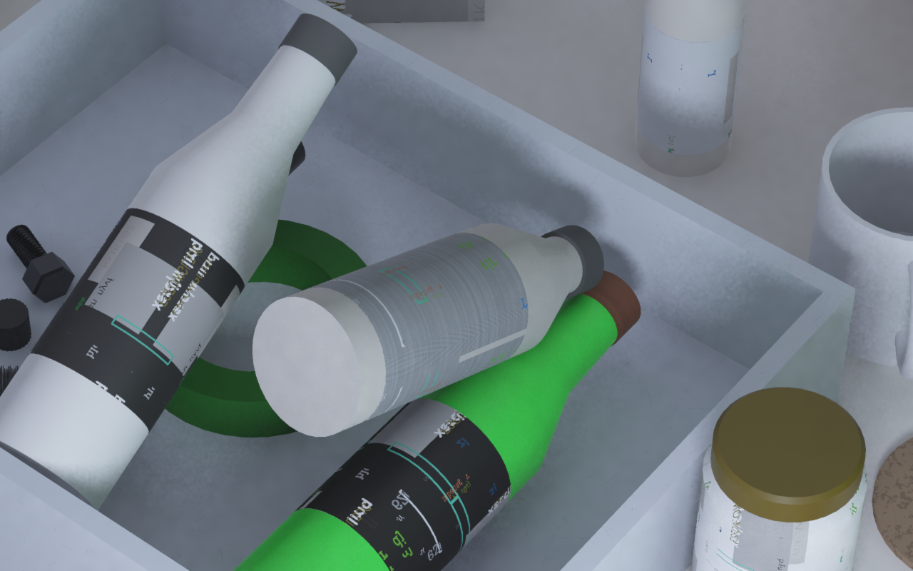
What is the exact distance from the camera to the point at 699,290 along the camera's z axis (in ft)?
4.353

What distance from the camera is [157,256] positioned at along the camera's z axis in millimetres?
1237

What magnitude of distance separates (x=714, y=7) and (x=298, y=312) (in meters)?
0.287

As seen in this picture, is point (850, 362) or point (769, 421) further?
point (850, 362)

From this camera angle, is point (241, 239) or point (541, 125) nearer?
point (241, 239)

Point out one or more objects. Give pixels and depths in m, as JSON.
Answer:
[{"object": "bottle", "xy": [416, 322], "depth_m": 1.184}]

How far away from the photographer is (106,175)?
1.418 metres

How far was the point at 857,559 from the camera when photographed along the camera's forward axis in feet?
4.162

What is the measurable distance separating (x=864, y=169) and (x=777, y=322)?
0.329 feet

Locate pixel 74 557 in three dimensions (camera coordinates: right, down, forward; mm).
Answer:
(-154, 110, 1203)

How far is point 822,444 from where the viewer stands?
1.160 metres

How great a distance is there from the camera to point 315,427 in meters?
1.181

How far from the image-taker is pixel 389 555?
1200mm

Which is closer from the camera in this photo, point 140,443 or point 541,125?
point 140,443

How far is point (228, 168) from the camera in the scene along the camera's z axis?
4.112 feet

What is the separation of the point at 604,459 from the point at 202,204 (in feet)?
0.692

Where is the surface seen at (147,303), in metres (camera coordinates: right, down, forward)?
(-0.128, 0.008, 1.231)

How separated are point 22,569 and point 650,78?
14.88 inches
